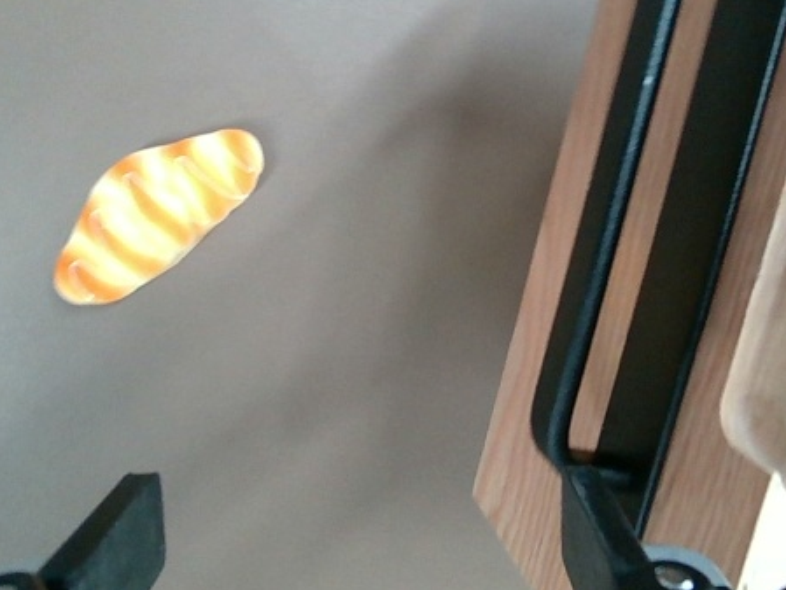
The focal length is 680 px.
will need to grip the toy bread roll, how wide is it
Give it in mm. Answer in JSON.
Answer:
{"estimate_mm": 62}
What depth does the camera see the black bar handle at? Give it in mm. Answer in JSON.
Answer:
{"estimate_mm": 179}
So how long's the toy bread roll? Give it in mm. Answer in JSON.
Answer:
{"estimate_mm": 131}
